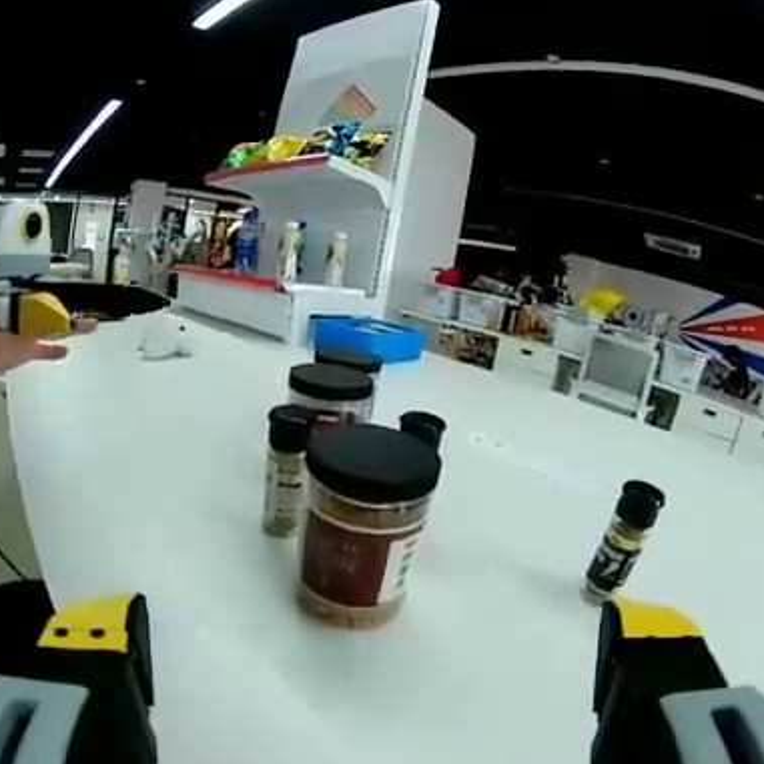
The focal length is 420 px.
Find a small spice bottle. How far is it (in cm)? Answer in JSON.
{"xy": [289, 420], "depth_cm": 32.6}
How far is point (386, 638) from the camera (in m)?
0.257
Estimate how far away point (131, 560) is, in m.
0.272
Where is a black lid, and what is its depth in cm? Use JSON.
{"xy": [369, 464], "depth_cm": 24.2}
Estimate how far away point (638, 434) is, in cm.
86.1
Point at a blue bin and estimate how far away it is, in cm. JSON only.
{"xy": [398, 343], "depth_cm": 111.6}
